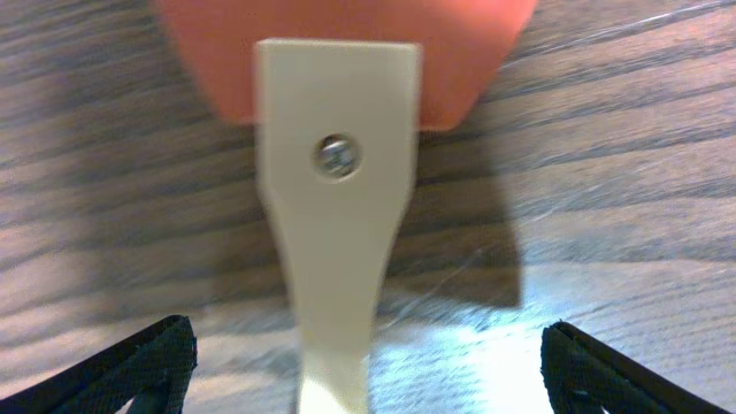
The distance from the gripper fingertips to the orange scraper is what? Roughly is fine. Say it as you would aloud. sixty-four millimetres
